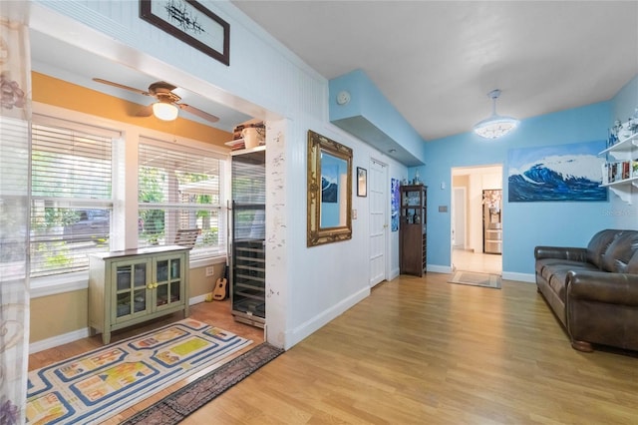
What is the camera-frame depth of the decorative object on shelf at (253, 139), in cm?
298.2
